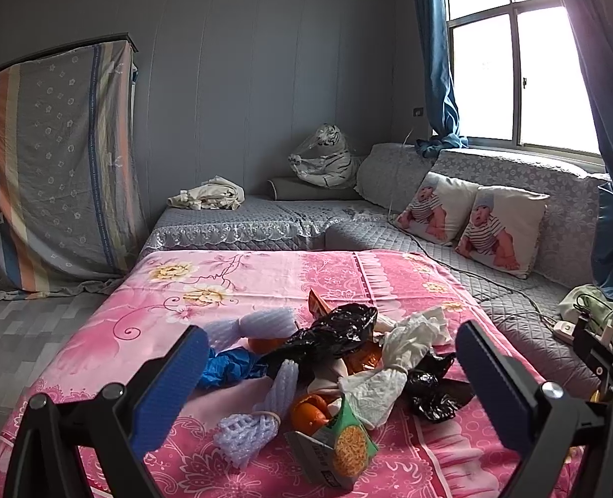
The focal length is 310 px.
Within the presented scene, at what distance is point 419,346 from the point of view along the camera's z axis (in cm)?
33.6

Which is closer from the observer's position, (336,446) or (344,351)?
(336,446)

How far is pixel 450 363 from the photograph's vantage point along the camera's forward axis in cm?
33.0

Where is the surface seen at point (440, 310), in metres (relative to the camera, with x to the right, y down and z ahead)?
(0.197, 0.092, 0.416)

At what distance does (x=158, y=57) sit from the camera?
1.88 m

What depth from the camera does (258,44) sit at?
2106 millimetres

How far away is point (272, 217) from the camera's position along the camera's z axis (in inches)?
69.53

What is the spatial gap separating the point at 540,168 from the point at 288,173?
6.293 ft

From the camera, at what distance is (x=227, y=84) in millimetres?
2155

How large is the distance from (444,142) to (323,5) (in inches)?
68.30

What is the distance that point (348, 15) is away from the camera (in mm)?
2220

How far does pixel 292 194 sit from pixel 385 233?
99.2 cm

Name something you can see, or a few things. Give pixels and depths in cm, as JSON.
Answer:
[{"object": "pink flowered cloth", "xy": [242, 489], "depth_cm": 20.2}, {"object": "green snack packet", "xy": [345, 441], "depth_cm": 21.4}, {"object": "crumpled black bag", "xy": [331, 332], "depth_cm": 33.9}, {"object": "blue wrapper", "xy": [231, 362], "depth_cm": 35.2}]

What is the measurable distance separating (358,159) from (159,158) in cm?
165.3

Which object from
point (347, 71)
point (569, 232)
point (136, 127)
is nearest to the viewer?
point (569, 232)

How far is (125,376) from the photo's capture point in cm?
32.9

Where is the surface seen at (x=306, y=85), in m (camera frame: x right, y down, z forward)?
(-0.017, -1.391, 2.351)

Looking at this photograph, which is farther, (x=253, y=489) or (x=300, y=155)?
(x=300, y=155)
